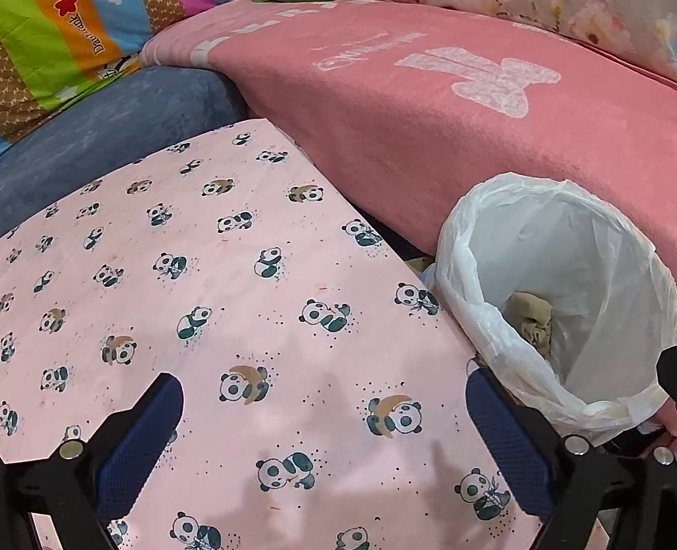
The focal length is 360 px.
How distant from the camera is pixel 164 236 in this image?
1.078 feet

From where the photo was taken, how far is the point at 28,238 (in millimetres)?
352

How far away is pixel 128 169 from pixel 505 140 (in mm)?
490

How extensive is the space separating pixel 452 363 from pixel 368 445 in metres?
0.081

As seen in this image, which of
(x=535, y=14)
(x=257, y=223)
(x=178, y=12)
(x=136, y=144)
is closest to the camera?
(x=257, y=223)

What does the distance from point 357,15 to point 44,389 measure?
949 mm

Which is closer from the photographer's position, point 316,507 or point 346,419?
point 316,507

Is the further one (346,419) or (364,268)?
(364,268)

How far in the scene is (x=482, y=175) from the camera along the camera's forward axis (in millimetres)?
401

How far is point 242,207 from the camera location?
1.135 feet

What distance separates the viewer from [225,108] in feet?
2.338

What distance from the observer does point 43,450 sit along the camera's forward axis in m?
0.189

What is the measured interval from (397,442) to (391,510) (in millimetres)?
45

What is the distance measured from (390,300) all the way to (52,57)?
3.275ft

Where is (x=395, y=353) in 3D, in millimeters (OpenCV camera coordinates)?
(40, 54, 241)

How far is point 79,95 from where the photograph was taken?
0.710 m

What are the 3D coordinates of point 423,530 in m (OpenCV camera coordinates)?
(0.052, 0.150, 0.167)

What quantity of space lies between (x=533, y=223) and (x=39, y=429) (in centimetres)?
52.7

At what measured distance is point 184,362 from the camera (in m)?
0.243

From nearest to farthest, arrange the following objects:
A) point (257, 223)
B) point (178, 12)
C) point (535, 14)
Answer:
1. point (257, 223)
2. point (535, 14)
3. point (178, 12)

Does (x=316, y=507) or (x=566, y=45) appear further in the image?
(x=566, y=45)

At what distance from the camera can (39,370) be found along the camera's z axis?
0.766 feet

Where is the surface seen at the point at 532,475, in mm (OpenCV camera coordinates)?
(48, 49, 68)
